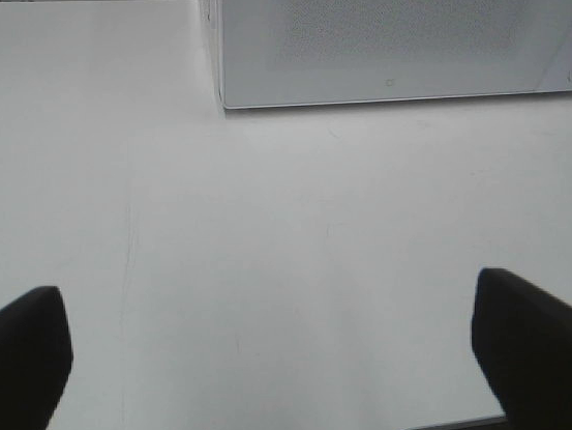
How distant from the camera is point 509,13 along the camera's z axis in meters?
0.493

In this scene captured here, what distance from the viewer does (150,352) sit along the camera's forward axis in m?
0.371

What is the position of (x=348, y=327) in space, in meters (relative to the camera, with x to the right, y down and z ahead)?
(0.047, 0.086, 0.397)

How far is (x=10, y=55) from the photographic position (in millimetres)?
571

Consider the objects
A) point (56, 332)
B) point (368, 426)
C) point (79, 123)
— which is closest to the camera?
point (56, 332)

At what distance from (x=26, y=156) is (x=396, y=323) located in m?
0.366

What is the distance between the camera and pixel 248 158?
50.0 cm

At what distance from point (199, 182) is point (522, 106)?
0.376 metres

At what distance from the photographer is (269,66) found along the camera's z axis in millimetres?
486

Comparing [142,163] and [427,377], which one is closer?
[427,377]

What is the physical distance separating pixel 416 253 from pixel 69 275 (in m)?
0.286

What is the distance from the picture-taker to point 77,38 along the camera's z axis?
0.600 meters

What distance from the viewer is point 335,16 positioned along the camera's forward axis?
456 millimetres

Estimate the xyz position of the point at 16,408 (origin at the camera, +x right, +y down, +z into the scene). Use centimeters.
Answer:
(-5.1, 3.7, 9.9)

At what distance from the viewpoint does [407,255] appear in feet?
1.452

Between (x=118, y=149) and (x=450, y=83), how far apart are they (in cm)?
35.3

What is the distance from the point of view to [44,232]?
1.403ft

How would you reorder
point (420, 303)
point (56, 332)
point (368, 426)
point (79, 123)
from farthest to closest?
point (79, 123)
point (420, 303)
point (368, 426)
point (56, 332)

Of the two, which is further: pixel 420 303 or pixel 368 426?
pixel 420 303

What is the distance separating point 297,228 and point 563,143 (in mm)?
311

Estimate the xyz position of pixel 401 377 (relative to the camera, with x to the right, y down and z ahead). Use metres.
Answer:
(0.083, 0.116, 0.376)

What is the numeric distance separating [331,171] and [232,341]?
0.644ft
